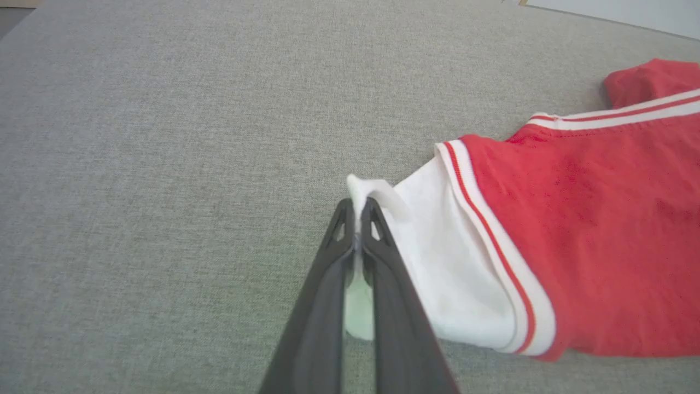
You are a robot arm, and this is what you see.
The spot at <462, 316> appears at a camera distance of 11 cm.
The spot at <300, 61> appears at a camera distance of 20 cm.
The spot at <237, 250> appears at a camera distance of 14 cm.
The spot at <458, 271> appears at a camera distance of 12 cm.
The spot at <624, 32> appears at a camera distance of 29 cm.
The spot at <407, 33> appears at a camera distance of 23 cm.
